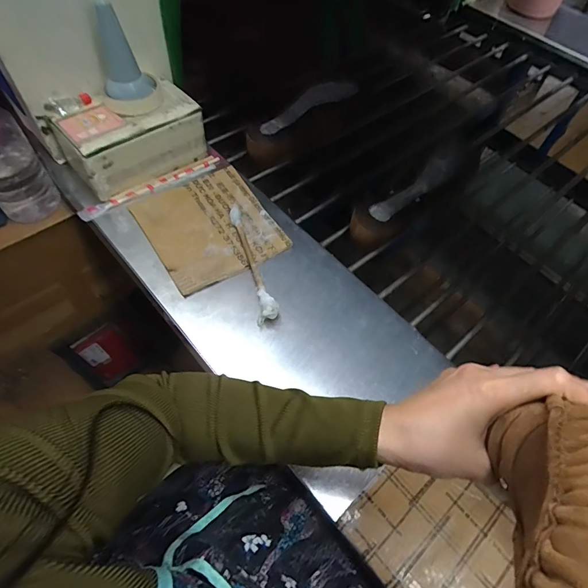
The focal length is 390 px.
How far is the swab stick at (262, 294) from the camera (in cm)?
53.9
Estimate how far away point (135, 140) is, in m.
0.559
